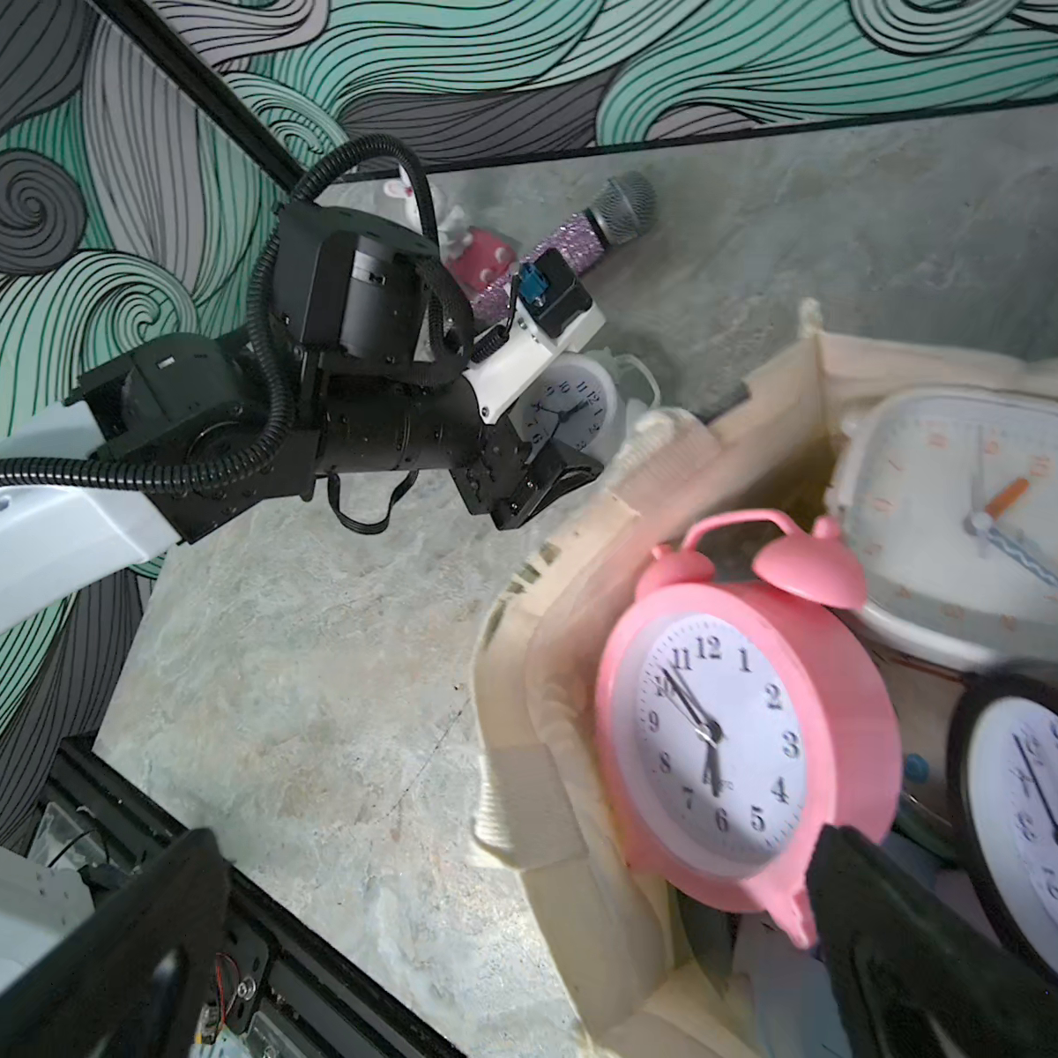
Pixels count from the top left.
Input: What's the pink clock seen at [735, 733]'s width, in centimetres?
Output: Probably around 10.7 centimetres.
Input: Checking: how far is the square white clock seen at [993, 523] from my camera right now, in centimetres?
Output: 20.1 centimetres from the camera.
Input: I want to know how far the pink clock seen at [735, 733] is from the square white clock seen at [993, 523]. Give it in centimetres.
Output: About 10.9 centimetres.
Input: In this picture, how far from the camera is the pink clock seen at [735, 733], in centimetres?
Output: About 21.0 centimetres from the camera.
